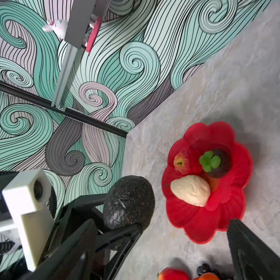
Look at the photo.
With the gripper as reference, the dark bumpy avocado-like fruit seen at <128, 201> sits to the left.
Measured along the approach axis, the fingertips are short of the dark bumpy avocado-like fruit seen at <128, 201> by 5.8 cm.
